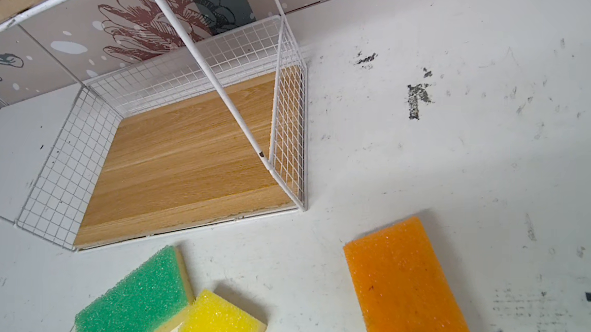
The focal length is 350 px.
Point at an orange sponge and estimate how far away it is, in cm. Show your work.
Pixel: (412, 315)
Edges: (366, 330), (455, 300)
Size in pixels = √((455 − 366)² + (330 − 300)²) = 94 px
Actual size ≈ 6.7 cm
Depth = focal length × actual size ÷ size in pixels = 350 × 6.7 ÷ 94 = 24.9 cm
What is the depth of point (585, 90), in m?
0.315
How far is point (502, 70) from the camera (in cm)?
35.6
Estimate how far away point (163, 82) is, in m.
0.560
